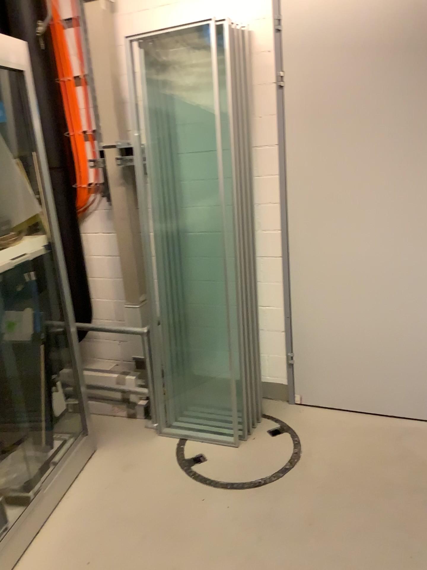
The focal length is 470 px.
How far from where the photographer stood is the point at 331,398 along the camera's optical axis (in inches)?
107

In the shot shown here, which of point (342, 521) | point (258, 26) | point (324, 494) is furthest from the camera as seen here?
point (258, 26)

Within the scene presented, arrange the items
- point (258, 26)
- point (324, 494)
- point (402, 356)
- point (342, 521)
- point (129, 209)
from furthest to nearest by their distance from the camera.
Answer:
point (129, 209) → point (402, 356) → point (258, 26) → point (324, 494) → point (342, 521)

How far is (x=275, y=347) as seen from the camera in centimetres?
277

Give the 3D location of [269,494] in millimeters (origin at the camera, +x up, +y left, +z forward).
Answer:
(-954, -251, 2100)

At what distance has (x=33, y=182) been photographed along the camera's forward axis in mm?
2268

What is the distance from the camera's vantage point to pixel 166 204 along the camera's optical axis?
106 inches

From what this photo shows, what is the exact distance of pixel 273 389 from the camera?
2.84 m

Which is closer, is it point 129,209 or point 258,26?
point 258,26

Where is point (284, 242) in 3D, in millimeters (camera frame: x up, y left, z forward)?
(195, -391, 2568)

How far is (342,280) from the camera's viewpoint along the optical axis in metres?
2.49

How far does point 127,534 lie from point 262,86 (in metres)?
2.14

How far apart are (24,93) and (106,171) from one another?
58 centimetres

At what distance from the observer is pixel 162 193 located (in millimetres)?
2611

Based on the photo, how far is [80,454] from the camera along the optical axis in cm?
246

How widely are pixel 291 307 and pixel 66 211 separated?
4.88 ft

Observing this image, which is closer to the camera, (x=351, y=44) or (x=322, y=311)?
(x=351, y=44)

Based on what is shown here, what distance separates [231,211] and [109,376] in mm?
1363

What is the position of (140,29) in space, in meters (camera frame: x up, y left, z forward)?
(1.18, 0.34, 2.25)

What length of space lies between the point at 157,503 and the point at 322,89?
6.74ft

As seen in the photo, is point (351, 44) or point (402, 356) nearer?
point (351, 44)

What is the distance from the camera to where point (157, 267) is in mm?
2539

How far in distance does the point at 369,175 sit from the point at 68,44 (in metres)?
1.82
